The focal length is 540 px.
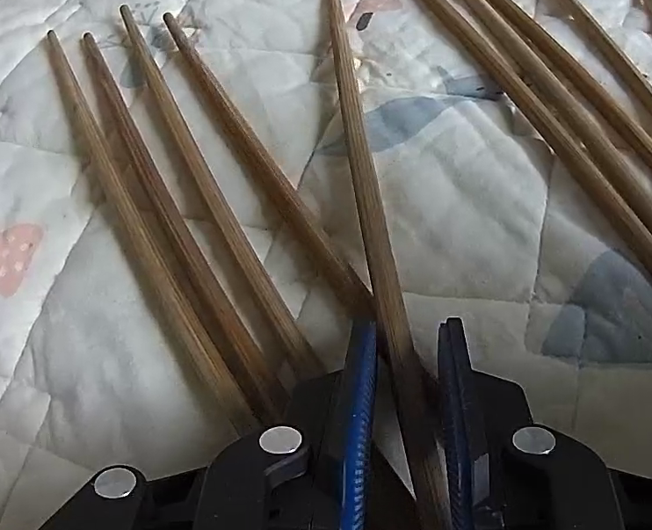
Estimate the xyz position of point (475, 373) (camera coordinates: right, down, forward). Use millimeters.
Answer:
(26, 20, 93)

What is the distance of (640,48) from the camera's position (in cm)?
19.0

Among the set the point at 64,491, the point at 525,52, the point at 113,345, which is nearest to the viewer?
the point at 64,491

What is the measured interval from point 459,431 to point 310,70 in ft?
0.490

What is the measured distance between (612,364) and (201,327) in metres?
0.108

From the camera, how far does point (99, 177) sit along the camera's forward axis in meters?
0.168

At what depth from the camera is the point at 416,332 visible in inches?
5.40

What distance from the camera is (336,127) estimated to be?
17.4 cm

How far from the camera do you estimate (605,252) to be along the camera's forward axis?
5.66 inches

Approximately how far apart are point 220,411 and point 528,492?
8.2 centimetres

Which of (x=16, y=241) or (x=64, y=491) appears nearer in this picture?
(x=64, y=491)

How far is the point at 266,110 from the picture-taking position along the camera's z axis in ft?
0.592

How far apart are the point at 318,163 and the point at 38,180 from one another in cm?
10.0

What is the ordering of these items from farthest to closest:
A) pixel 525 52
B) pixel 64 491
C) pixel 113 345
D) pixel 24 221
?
pixel 525 52, pixel 24 221, pixel 113 345, pixel 64 491

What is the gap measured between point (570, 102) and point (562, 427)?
113 millimetres

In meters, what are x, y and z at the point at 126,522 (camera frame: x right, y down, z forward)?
(-0.027, 0.034, 0.062)

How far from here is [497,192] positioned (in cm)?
15.7

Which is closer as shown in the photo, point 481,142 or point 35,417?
point 35,417

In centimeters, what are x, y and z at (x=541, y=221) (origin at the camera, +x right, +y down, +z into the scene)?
(6.4, -1.2, 15.1)

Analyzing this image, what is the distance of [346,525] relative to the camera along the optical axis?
6.7cm

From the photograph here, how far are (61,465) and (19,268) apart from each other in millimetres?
64

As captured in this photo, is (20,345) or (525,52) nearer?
(20,345)

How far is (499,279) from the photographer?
0.143 m
